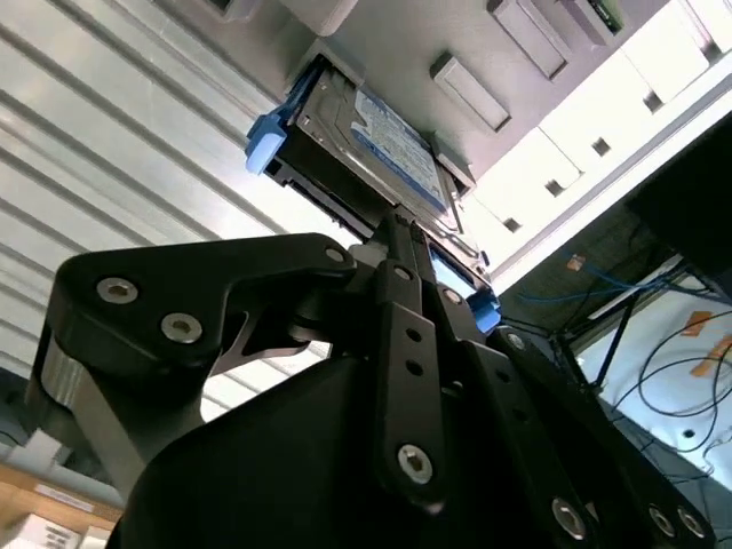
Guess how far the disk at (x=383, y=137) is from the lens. Estimated at 21.8 cm.
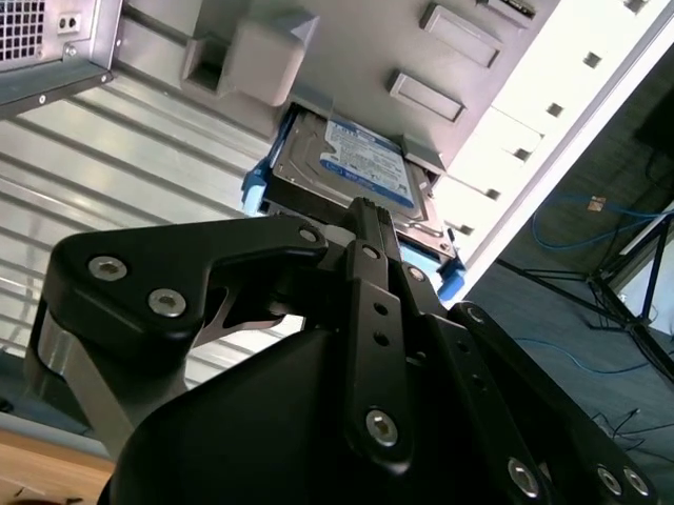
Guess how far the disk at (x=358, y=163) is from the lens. Estimated at 24.8 cm.
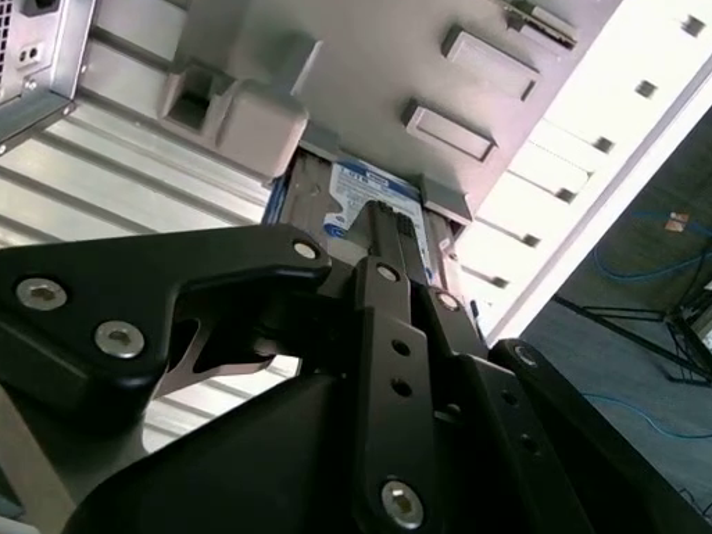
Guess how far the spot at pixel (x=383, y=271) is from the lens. Estimated at 12.4 cm.
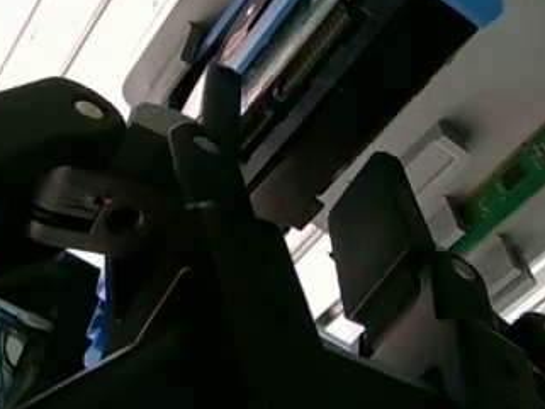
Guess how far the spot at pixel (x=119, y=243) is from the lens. Estimated at 11.6 cm.
